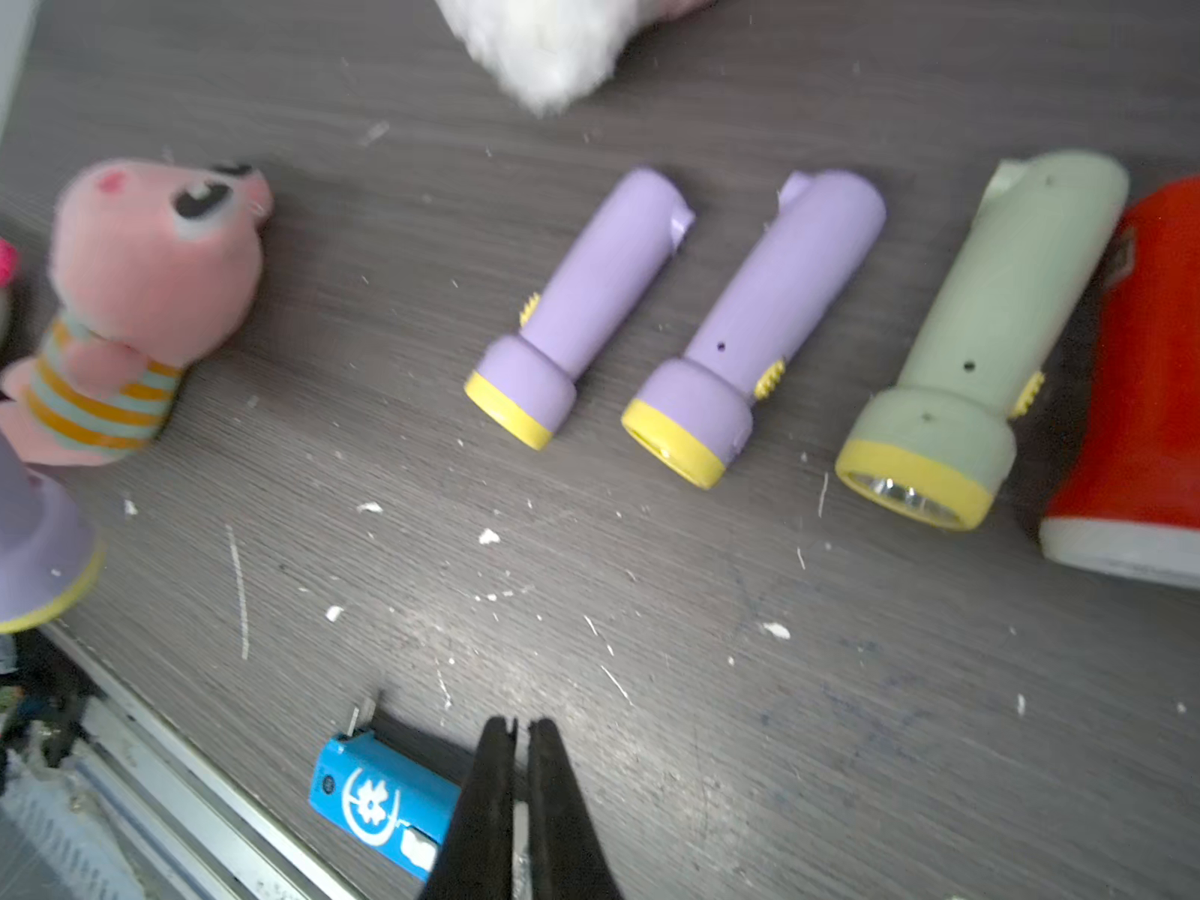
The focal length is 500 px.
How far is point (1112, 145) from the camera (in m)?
0.185
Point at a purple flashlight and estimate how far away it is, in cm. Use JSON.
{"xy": [689, 414], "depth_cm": 18.7}
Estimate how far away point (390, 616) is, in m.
0.276
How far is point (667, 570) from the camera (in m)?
0.227
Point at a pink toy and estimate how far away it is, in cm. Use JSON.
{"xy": [154, 267], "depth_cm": 26.1}
